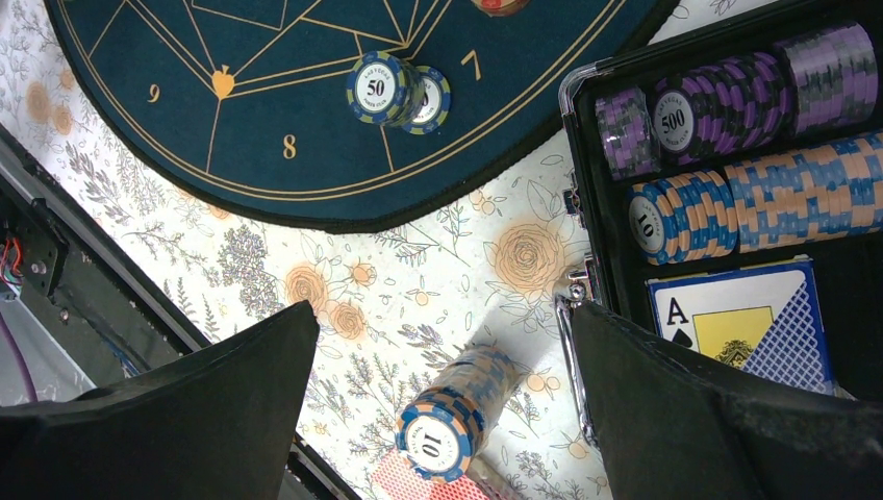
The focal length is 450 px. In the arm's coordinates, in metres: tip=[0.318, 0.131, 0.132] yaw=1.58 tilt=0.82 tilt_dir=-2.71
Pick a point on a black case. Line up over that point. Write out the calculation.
Black case: pixel (848, 257)
Spot straight below the gripper: (533, 257)
Offset right in the picture ≈ 0.139 m
Offset up in the picture ≈ 0.011 m
Picture right, in the arm's axes = (cos(yaw), sin(yaw)) = (cos(1.58), sin(1.58)) = (-0.009, 1.000)
Picture up, in the arm's axes = (-sin(yaw), cos(yaw)) = (-1.000, -0.009)
Move = offset right * picture right + offset up * picture up = 0.139 * (-0.009, 1.000) + 0.011 * (-1.000, -0.009) = (-0.012, 0.139) m
New position = tip + move = (0.318, 0.131) + (-0.012, 0.139) = (0.306, 0.270) m
Length of the move = sqrt((-0.012)^2 + 0.139^2) = 0.140 m
Already lined up (within 0.02 m)? 0.140 >= 0.02, so no
